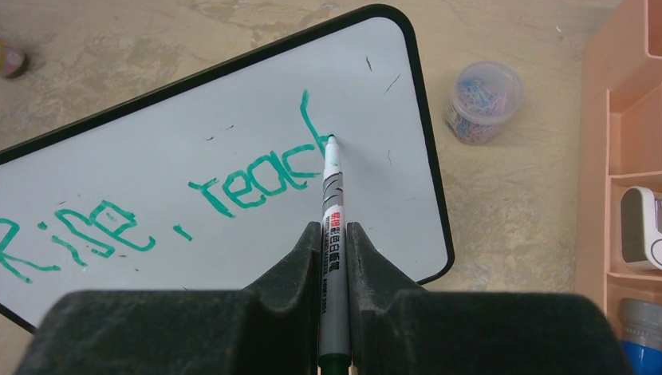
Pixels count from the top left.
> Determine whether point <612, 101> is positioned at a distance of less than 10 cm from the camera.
No
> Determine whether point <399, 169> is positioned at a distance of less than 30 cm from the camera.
Yes
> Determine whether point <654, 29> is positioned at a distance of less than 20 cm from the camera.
No
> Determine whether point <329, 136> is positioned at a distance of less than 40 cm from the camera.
Yes
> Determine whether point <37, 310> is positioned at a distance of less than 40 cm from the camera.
Yes
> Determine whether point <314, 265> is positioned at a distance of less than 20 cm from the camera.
Yes
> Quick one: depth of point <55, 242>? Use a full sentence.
In camera coordinates, point <55, 242> has a depth of 20 cm.
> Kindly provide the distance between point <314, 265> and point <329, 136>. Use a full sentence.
Between point <314, 265> and point <329, 136>, the distance is 11 cm.
